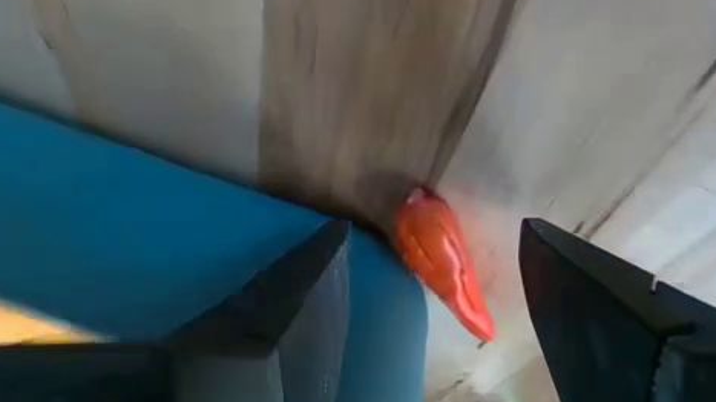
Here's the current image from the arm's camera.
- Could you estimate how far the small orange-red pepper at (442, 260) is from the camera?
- 11.8 cm, roughly.
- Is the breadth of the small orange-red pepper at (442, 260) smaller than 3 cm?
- Yep.
